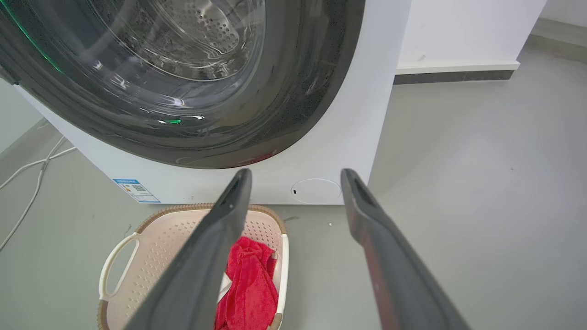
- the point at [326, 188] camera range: 51.6cm
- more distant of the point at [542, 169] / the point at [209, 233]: the point at [542, 169]
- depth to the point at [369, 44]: 27.5cm
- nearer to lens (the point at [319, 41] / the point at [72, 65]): the point at [319, 41]
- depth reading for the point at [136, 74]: 36.9cm
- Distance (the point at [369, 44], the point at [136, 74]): 36.2cm
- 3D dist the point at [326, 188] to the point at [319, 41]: 33.9cm
